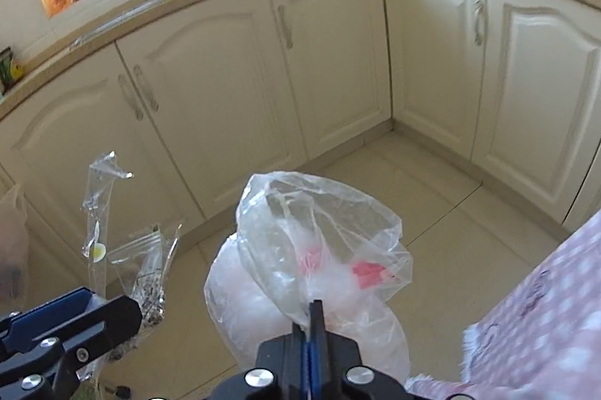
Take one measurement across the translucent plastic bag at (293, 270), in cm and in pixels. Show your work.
Physical size ≈ 8.6 cm
Endpoints: (215, 261), (407, 283)
Size in pixels = √((407 - 215)² + (283 - 261)²) = 193 px
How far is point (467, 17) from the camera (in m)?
0.702
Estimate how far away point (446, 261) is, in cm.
91.5
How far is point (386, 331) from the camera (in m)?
0.124
